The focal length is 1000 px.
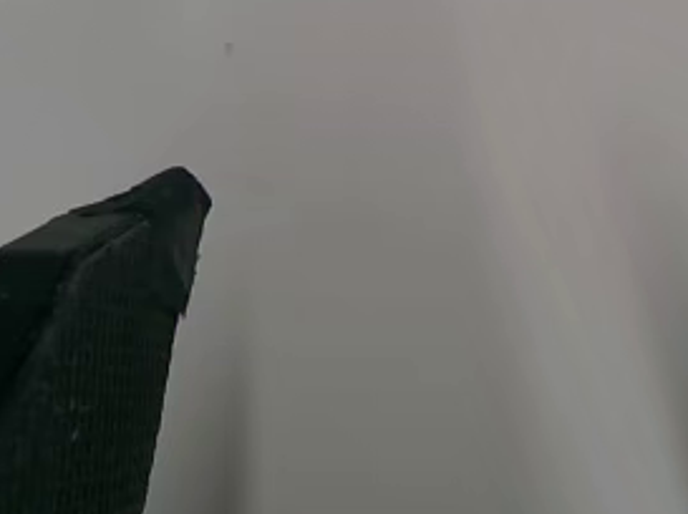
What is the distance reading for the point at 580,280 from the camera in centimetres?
17.2

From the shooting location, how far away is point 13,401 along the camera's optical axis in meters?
0.068

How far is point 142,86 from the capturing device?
208mm

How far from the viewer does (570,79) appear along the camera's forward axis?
0.192 meters

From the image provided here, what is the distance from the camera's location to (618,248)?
17.3 centimetres

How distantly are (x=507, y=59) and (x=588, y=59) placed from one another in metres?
0.016

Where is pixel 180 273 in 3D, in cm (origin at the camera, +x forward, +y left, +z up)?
(9.9, 1.5, -0.1)

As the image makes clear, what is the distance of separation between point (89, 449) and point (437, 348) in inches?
3.90

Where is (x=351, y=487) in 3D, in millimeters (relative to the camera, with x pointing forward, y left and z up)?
(162, -2, -36)

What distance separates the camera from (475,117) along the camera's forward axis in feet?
0.628

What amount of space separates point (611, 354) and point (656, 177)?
0.118 ft

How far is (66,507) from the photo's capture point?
7.4cm

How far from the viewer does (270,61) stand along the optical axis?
0.675ft

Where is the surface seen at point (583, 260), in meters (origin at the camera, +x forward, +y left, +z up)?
(0.173, -0.042, -0.001)

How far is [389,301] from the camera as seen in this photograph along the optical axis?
0.579ft
